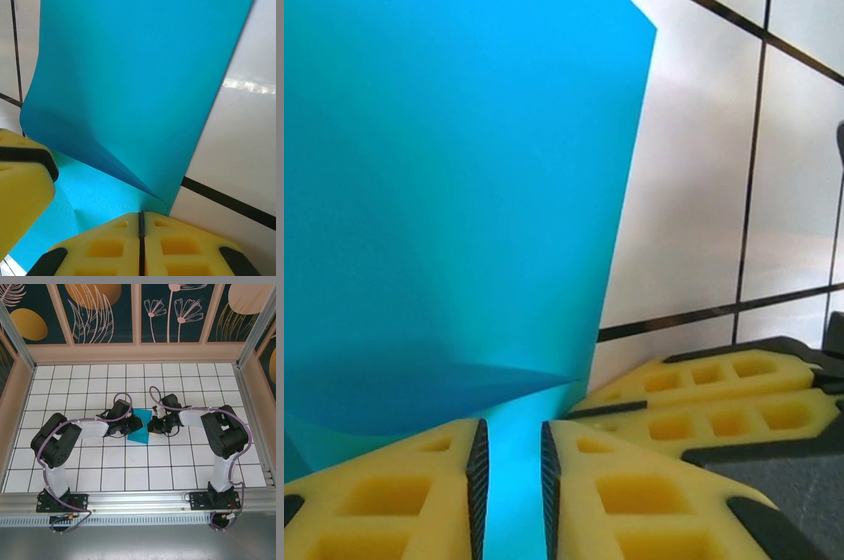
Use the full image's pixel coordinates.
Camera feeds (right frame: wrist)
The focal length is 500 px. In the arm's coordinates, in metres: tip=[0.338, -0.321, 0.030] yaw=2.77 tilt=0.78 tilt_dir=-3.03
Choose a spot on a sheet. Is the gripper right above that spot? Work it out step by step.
Sheet: pixel (434, 184)
Going straight down, the gripper lands at: (453, 408)
Gap right in the image: about -0.005 m
Gap up in the image: about 0.049 m
Image right, in the arm's axes = (cos(yaw), sin(yaw)) = (cos(2.77), sin(2.77)) = (-0.932, 0.363)
Image up, in the arm's axes = (-sin(yaw), cos(yaw)) = (-0.363, -0.932)
Move = gap right * image right + gap up * image up = -0.005 * (-0.932, 0.363) + 0.049 * (-0.363, -0.932) = (-0.013, -0.047) m
New position = tip + move = (0.338, -0.321) + (-0.013, -0.047) = (0.325, -0.368) m
Length of the move = sqrt((-0.013)^2 + (-0.047)^2) = 0.049 m
Lined up (within 0.02 m)? 0.049 >= 0.02, so no
